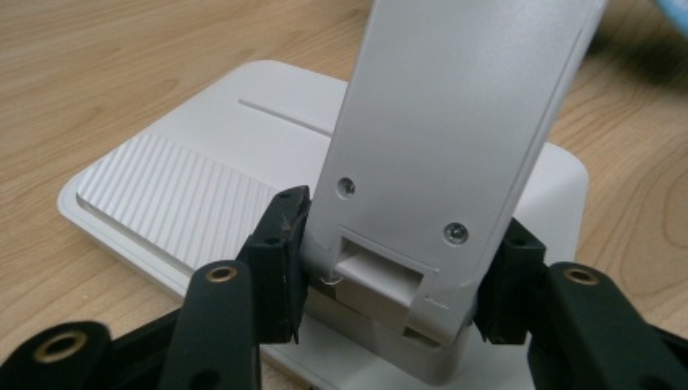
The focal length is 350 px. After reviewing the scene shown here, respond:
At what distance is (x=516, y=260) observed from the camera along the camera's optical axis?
0.07 meters

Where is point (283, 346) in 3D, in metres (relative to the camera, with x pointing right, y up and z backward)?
(-0.016, -0.039, -0.091)

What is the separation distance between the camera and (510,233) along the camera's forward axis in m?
0.07

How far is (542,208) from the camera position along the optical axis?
0.12 metres

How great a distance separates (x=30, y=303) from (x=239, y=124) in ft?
0.34

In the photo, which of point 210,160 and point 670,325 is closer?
point 670,325

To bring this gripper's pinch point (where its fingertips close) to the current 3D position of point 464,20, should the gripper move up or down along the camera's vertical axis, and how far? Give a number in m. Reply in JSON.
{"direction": "up", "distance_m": 0.039}

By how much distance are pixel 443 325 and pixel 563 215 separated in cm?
7.4

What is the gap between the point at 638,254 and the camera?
124mm

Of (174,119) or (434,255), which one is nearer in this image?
(434,255)

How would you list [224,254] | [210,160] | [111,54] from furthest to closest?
[111,54] → [210,160] → [224,254]

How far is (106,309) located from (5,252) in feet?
0.18

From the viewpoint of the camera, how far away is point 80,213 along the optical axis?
0.446 ft

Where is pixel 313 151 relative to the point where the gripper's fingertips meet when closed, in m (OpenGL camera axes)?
(-0.022, 0.026, -0.034)

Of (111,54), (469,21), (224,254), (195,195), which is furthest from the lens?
(111,54)

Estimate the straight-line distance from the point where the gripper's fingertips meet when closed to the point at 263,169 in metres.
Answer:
0.06

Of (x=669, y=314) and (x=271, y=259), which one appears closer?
(x=271, y=259)

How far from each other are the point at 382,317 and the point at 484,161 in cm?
4.2

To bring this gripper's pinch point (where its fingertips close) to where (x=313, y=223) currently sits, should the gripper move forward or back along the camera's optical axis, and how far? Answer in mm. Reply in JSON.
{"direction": "back", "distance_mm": 32}

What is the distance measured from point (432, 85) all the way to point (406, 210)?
0.081 feet

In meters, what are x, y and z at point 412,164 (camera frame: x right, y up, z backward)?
(0.014, 0.006, -0.070)

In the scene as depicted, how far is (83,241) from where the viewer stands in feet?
0.45

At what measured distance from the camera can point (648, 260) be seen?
0.12 m

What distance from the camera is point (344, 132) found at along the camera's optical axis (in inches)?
2.95

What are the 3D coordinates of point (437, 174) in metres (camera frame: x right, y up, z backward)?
(0.018, 0.004, -0.068)

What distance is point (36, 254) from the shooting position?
0.14 meters

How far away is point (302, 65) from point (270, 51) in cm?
2.9
